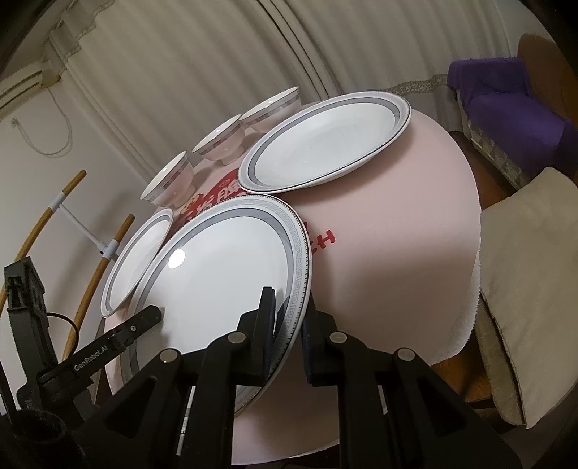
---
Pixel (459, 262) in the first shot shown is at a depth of 0.094 metres.
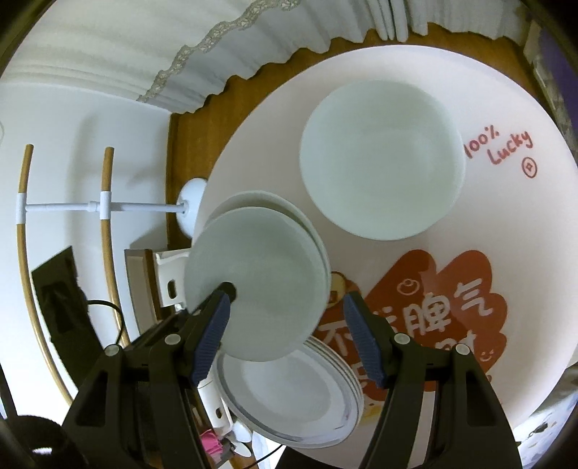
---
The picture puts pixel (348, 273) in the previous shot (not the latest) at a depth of 0.129 metres.
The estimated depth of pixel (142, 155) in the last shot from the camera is 1.196 metres.
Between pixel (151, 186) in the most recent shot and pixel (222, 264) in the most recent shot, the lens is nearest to pixel (222, 264) in the most recent shot.
